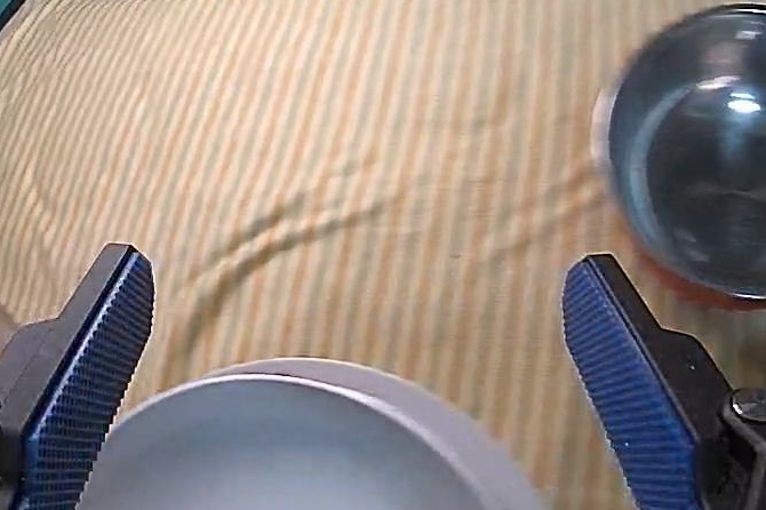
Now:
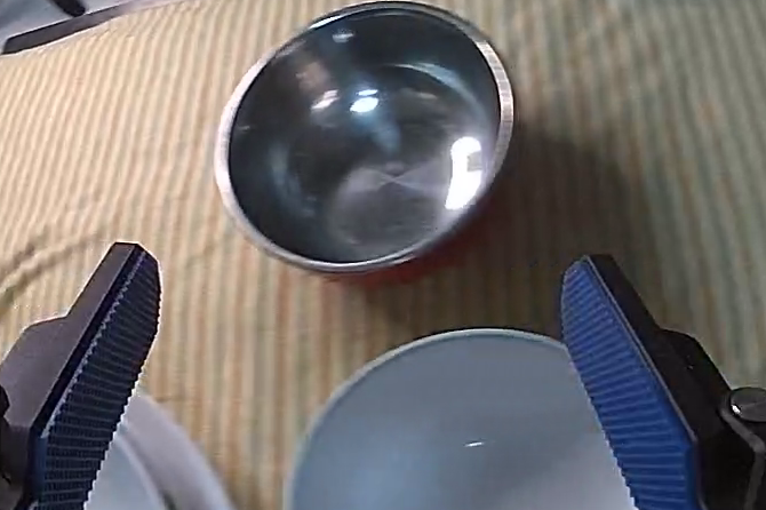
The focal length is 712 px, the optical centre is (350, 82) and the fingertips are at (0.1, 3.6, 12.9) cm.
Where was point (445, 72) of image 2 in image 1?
out of view
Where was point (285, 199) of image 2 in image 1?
[639, 199]
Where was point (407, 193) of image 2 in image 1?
[752, 211]
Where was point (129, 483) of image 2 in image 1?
[454, 501]
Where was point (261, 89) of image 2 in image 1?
[642, 76]
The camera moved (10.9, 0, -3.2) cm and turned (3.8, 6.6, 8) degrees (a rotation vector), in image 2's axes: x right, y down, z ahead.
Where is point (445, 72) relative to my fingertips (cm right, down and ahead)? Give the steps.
Match in image 1: out of view, so can't triangulate
Estimated depth ≈ 27.3 cm
Right of the camera = (x − centre x) × depth ÷ focal length = (445 − 350) × 27.3 ÷ 712 = 3.6 cm
Down from the camera = (y − centre y) × depth ÷ focal length = (72 − 82) × 27.3 ÷ 712 = -0.4 cm
Offset = (right, down, depth) − fingertips = (3.6, -0.4, 27.3) − (0.1, 3.6, 12.9) = (3.5, -4.0, 14.4) cm
Between the fingers? no
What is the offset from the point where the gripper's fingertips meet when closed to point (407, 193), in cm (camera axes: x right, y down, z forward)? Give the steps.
Match in image 1: (752, 211)
Lens distortion: too large to triangulate
Estimated depth ≈ 27.6 cm
Right of the camera = (x − centre x) × depth ÷ focal length = (407 − 350) × 27.6 ÷ 712 = 2.2 cm
Down from the camera = (y − centre y) × depth ÷ focal length = (193 − 82) × 27.6 ÷ 712 = 4.3 cm
Offset = (right, down, depth) − fingertips = (2.2, 4.3, 27.6) − (0.1, 3.6, 12.9) = (2.1, 0.7, 14.7) cm
Between the fingers? no
